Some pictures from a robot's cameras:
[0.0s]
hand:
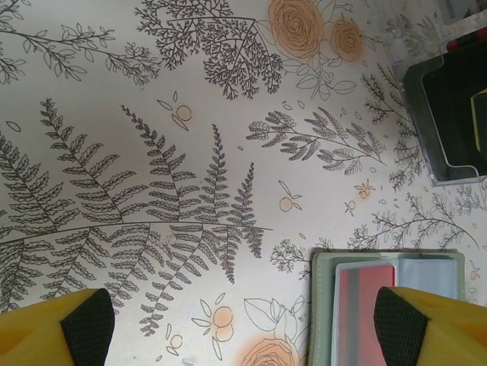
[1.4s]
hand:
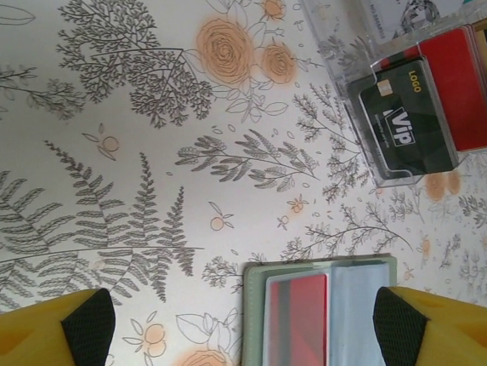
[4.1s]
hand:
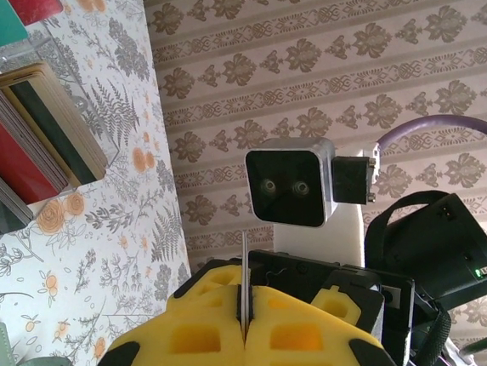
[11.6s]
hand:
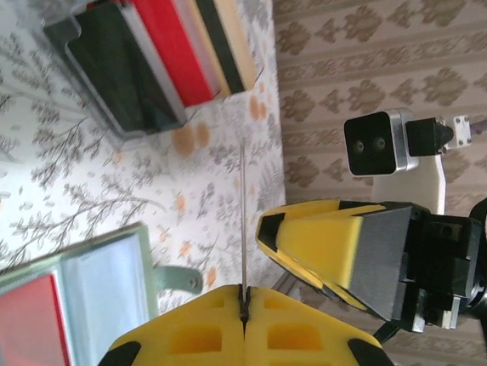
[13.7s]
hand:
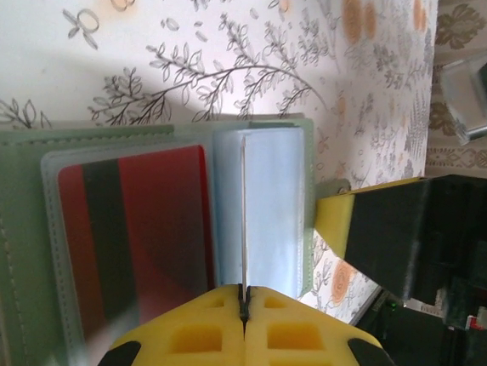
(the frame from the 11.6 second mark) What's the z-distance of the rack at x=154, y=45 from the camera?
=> 212 mm
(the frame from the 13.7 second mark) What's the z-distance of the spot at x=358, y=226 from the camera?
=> 172 mm
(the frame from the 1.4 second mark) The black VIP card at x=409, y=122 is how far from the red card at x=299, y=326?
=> 166 mm
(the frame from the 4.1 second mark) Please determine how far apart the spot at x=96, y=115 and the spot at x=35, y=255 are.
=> 203 mm
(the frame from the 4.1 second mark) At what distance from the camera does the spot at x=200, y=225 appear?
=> 739 mm
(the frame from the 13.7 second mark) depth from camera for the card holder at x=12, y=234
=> 77 mm
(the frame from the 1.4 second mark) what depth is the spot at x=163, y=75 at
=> 178 mm
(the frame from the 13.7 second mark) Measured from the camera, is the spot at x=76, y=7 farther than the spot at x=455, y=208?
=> no
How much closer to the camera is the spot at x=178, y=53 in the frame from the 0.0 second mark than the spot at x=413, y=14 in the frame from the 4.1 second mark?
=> 486 mm
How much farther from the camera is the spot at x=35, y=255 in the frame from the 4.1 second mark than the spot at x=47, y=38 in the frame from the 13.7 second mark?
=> 217 mm
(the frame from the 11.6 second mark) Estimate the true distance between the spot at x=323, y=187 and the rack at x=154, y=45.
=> 552 mm
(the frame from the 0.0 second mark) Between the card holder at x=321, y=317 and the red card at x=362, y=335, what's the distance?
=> 33 mm
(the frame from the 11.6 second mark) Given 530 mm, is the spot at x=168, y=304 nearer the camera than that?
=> yes
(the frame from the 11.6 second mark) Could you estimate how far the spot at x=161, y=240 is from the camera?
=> 302 mm
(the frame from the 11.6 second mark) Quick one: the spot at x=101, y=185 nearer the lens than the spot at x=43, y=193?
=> no
